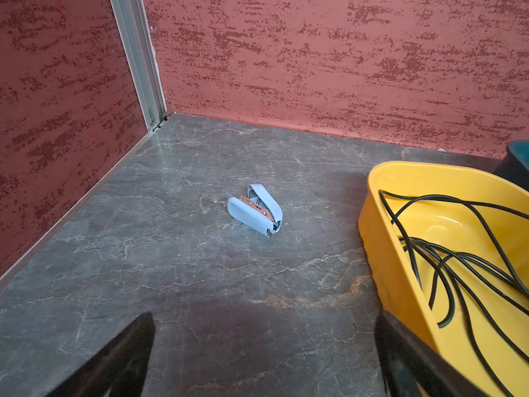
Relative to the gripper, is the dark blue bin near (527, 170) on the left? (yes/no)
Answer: No
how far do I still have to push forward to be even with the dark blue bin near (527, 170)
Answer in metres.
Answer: Approximately 0.168 metres
